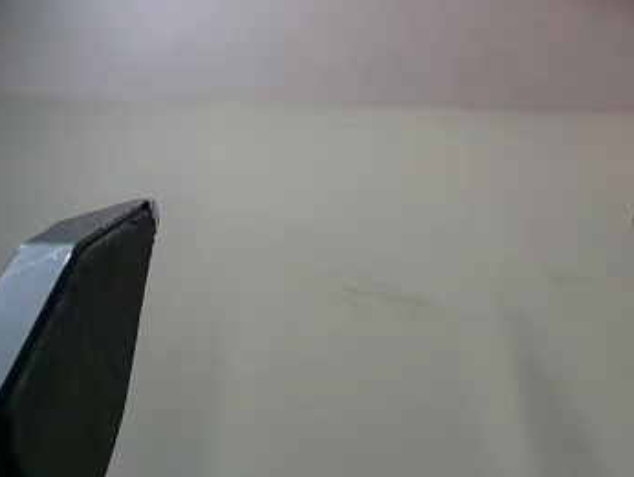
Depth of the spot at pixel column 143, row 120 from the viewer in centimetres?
approximately 23.2 cm
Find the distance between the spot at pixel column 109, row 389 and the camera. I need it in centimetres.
approximately 8.4 cm
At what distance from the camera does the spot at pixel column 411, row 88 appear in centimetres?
approximately 25.9 cm
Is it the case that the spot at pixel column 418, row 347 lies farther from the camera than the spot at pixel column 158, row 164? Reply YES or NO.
NO
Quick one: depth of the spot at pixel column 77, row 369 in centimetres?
approximately 7.5 cm
